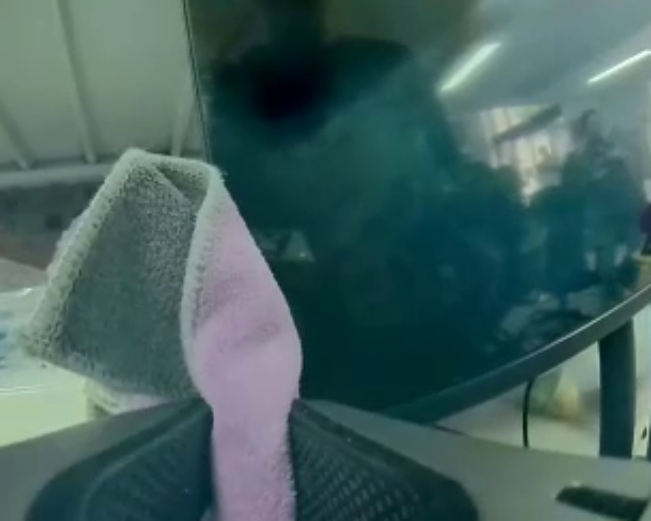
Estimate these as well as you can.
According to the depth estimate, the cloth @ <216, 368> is 10 centimeters from the camera.
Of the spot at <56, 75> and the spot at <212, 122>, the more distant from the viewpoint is the spot at <56, 75>.
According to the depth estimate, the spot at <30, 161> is 50 centimeters from the camera.
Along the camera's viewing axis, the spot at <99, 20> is 27 centimeters out.
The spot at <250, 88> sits 13 centimeters from the camera.
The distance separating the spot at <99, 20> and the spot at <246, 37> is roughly 34 centimeters.
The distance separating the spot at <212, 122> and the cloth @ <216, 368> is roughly 10 centimeters.
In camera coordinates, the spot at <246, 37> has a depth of 13 centimeters.
